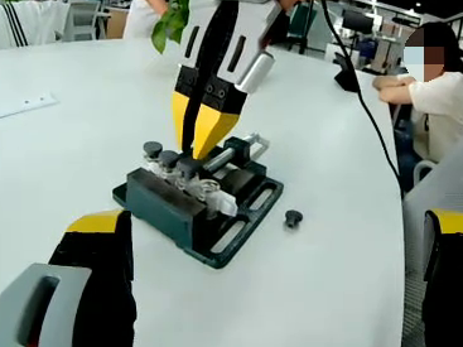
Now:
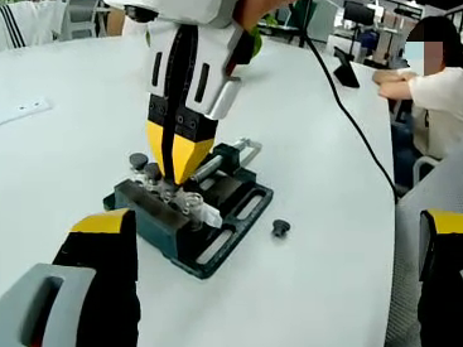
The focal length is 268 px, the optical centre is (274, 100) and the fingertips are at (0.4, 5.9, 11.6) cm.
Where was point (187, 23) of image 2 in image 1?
out of view
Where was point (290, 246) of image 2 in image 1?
[302, 236]
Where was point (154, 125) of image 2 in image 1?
[180, 96]
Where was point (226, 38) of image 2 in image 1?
[266, 12]
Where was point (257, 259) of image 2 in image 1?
[270, 249]
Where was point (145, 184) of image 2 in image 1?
[159, 172]
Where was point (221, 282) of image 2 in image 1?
[234, 272]
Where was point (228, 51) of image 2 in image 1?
[267, 24]
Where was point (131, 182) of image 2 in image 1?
[144, 170]
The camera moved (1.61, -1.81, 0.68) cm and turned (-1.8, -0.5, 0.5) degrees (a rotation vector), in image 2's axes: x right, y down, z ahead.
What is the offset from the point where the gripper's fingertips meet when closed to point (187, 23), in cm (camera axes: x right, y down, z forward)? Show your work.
Match in image 1: out of view, so can't triangulate
Depth by eye ≈ 17.6 cm
Right of the camera ≈ -6.1 cm
Down from the camera ≈ -5.4 cm
From the fingertips = (right, down, depth) − fingertips = (-6.1, -5.4, 17.6) − (0.4, 5.9, 11.6) = (-6.5, -11.3, 6.0) cm
Would closing now pinch that exact spot? no
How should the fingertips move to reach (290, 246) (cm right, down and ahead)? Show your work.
Match in image 1: (302, 236)
Lens distortion: too large to triangulate
Depth by eye ≈ 24.2 cm
Right of the camera ≈ 1.6 cm
Down from the camera ≈ 14.7 cm
From the fingertips = (right, down, depth) − fingertips = (1.6, 14.7, 24.2) − (0.4, 5.9, 11.6) = (1.2, 8.8, 12.6) cm
Would closing now pinch that exact spot? no
